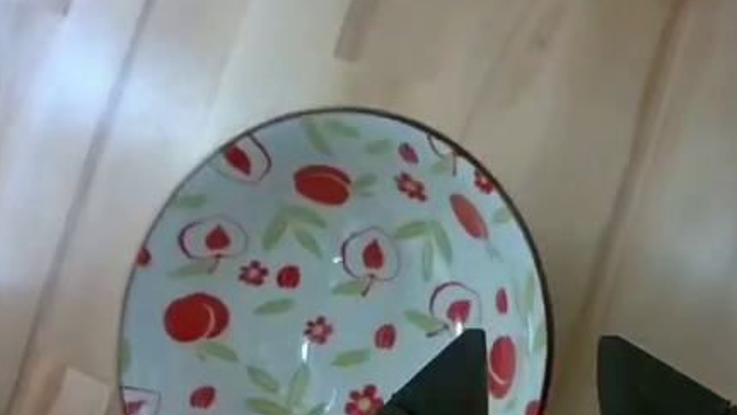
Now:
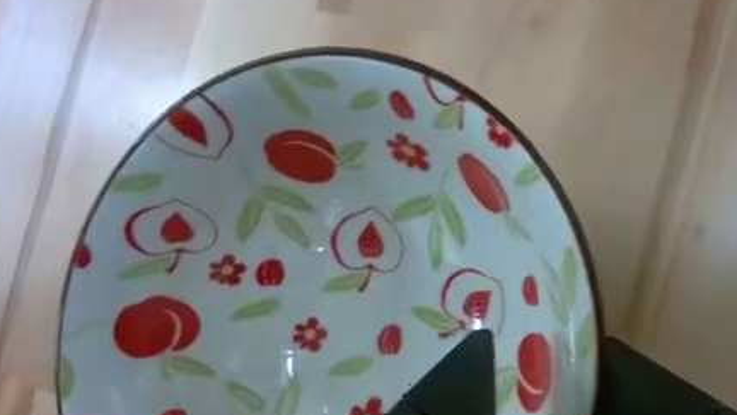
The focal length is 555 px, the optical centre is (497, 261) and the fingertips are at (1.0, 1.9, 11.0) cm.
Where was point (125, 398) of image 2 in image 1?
[169, 374]
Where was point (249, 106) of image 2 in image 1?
[286, 146]
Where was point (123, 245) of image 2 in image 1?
[176, 250]
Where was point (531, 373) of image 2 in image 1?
[499, 367]
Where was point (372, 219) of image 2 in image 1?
[376, 237]
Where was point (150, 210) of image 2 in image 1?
[199, 223]
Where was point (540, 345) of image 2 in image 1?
[507, 345]
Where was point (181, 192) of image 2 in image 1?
[224, 209]
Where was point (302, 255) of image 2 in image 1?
[316, 263]
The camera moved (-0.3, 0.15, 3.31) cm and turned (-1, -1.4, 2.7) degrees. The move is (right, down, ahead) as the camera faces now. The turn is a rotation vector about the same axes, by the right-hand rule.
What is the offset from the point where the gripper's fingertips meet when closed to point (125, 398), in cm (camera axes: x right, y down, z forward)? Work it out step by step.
Same point in image 1: (169, 374)
Lens distortion: small
Without the rotation = (169, 374) rotated by (1, 1.4, -2.7) degrees = (193, 377)
Disparity in x = 193 - 125 = 68 px
Pixels from centre = 193 - 497 = -304 px
Depth = (focal length * move right - pixels from centre * move ahead) / disparity = (555 * (-0.3) - (-304) * 3.31) / 68 = (-166.5 - (-1006.24)) / 68 = 839.74 / 68 = 12.3 cm
Right of the camera = (x - centre x) * depth / focal length = (125 - 497) * 12.3 / 555 = -8.2 cm
Down from the camera = (y - centre y) * depth / focal length = (398 - 261) * 12.3 / 555 = 3.0 cm
From the fingertips = (right, down, depth) - fingertips = (-8.2, 3.0, 12.3) - (1.0, 1.9, 11.0) = (-9.2, 1.1, 1.3) cm
Between the fingers? no
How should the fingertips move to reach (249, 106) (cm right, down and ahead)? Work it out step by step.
Same point in image 1: (286, 146)
Lens distortion: small
Without the rotation = (286, 146) rotated by (1, 1.4, -2.7) degrees = (295, 147)
Disparity in x = 295 - 249 = 46 px
Pixels from centre = 295 - 497 = -202 px
Depth = (focal length * move right - pixels from centre * move ahead) / disparity = (555 * (-0.3) - (-202) * 3.31) / 46 = (-166.5 - (-668.62)) / 46 = 502.12 / 46 = 10.9 cm
Right of the camera = (x - centre x) * depth / focal length = (249 - 497) * 10.9 / 555 = -4.9 cm
Down from the camera = (y - centre y) * depth / focal length = (106 - 261) * 10.9 / 555 = -3.0 cm
From the fingertips = (right, down, depth) - fingertips = (-4.9, -3.0, 10.9) - (1.0, 1.9, 11.0) = (-5.9, -4.9, -0.1) cm
Between the fingers? no
